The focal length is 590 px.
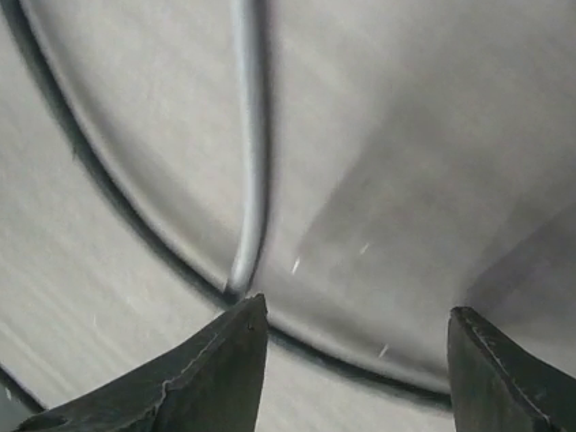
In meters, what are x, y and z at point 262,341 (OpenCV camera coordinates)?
(-0.006, 0.031, 0.146)

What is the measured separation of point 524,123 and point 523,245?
0.029 metres

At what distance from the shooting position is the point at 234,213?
0.563ft

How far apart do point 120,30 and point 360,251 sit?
8.7 cm

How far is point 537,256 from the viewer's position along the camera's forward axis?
12.8 centimetres

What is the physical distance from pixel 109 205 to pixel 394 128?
10.4 centimetres

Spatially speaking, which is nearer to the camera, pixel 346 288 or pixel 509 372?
pixel 509 372

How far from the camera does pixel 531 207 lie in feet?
0.407

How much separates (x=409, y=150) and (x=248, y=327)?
5.4 centimetres

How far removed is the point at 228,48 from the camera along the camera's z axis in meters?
0.149

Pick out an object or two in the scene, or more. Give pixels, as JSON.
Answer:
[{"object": "black cable", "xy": [123, 211]}]

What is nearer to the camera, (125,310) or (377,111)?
(377,111)

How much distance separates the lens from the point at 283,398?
7.65 inches

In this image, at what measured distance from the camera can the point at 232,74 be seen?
15.2cm

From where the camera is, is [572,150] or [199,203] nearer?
[572,150]

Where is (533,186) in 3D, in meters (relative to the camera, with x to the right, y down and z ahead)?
(0.053, -0.007, 0.122)

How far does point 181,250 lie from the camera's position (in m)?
0.190

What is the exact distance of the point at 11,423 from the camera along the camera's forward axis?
30.8cm
